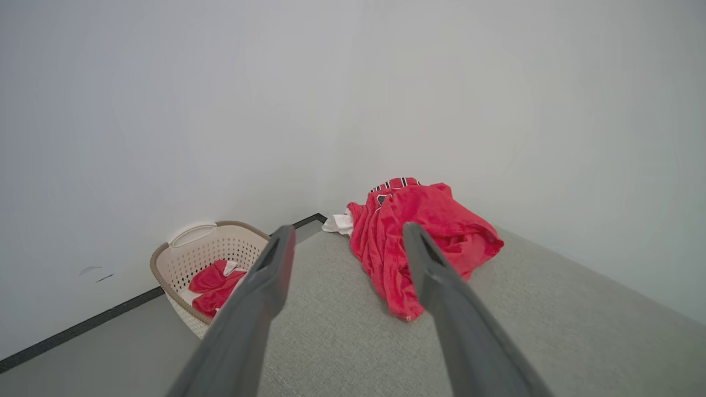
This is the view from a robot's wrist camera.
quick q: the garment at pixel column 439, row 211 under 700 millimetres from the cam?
yes
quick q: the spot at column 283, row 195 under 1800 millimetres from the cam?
yes
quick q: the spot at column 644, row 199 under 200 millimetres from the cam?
no
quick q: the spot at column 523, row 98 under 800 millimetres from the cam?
yes
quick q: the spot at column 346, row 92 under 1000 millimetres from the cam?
yes
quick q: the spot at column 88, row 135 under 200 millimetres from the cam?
no
